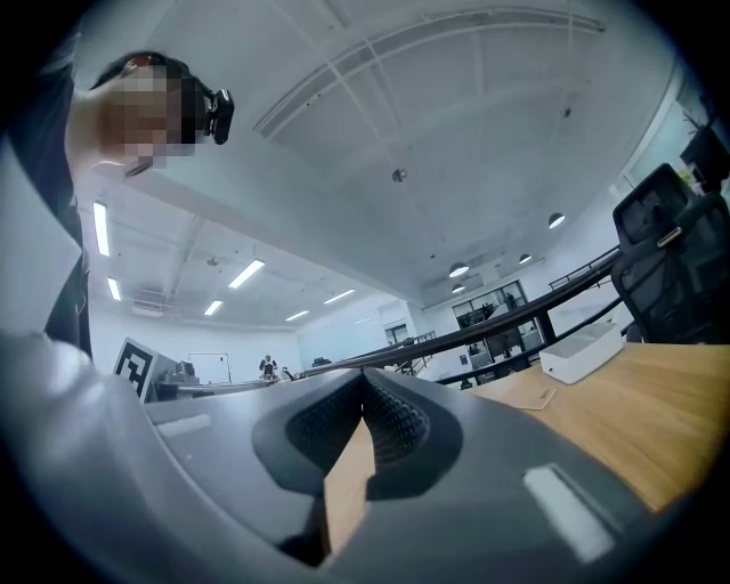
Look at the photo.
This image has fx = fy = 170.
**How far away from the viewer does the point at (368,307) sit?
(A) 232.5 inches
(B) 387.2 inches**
(A) 232.5 inches

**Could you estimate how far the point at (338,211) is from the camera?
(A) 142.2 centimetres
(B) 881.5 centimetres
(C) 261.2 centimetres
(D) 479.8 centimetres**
(C) 261.2 centimetres

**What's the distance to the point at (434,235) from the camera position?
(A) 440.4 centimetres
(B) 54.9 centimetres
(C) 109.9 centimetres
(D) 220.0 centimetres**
(A) 440.4 centimetres

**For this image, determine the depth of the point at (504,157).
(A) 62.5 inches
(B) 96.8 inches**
(B) 96.8 inches

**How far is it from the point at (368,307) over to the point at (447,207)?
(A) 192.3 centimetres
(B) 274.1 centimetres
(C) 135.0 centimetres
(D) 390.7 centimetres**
(D) 390.7 centimetres

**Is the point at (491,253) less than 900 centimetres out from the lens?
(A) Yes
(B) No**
(A) Yes

